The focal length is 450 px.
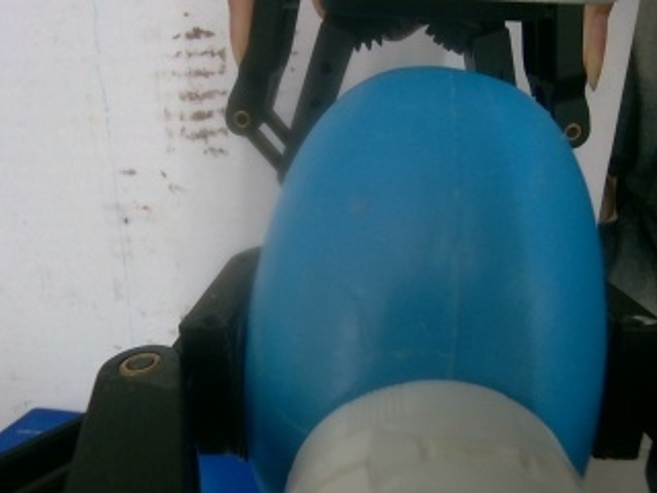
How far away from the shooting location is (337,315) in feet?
0.228

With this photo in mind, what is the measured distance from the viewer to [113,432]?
0.193 ft

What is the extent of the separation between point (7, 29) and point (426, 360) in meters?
0.327

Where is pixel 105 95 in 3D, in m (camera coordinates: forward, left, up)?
(0.277, 0.134, 0.091)

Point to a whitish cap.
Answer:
(434,452)

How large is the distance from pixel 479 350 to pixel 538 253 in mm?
18

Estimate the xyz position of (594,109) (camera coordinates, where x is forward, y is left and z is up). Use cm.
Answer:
(23.9, -14.9, 7.6)

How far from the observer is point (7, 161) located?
0.979 ft

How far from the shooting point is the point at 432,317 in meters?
0.067

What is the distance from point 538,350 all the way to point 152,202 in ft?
0.887

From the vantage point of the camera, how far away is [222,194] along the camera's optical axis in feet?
0.927

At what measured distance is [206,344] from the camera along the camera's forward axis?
0.077m

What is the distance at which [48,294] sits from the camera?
1.052 ft

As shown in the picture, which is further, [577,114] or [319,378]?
[577,114]

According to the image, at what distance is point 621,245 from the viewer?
0.397m

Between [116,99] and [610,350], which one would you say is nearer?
[610,350]

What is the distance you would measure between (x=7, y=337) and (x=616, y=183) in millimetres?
524

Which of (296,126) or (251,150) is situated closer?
(296,126)

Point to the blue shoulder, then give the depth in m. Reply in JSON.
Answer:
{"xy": [434, 224], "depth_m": 0.069}
